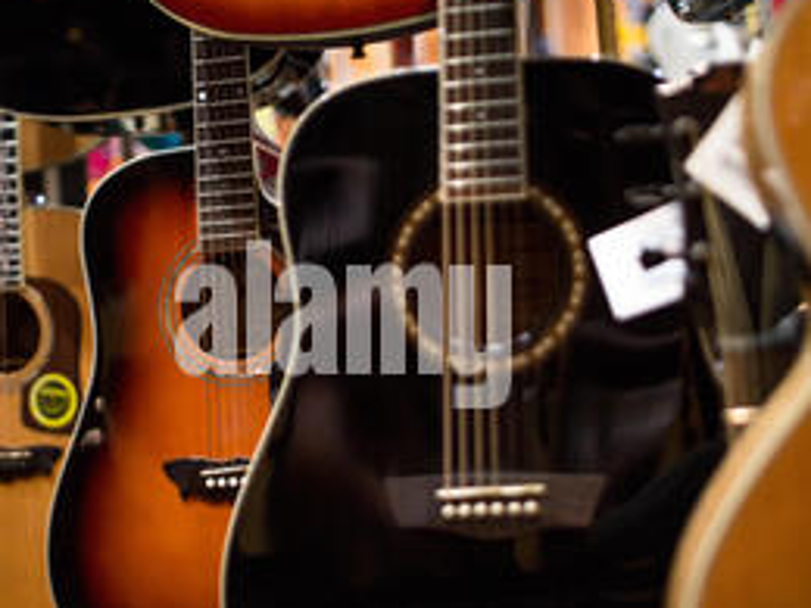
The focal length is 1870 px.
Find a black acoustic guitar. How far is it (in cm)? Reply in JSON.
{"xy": [444, 497], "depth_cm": 144.4}
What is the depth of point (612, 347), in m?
1.450
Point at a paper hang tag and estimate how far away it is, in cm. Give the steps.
Position in the image: (728, 166)
Opposite edges: (715, 120), (753, 226)
Span in pixels = √((753 - 715)² + (226 - 120)²) = 113 px
Actual span ≈ 8.2 cm
Depth = focal length × actual span / span in pixels = 1870 × 8.2 / 113 = 135.7 cm
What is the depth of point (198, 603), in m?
1.740
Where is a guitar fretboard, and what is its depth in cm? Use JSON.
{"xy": [478, 54], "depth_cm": 149.2}
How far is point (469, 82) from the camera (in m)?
1.488
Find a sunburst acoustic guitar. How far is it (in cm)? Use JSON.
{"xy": [163, 403], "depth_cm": 177.3}
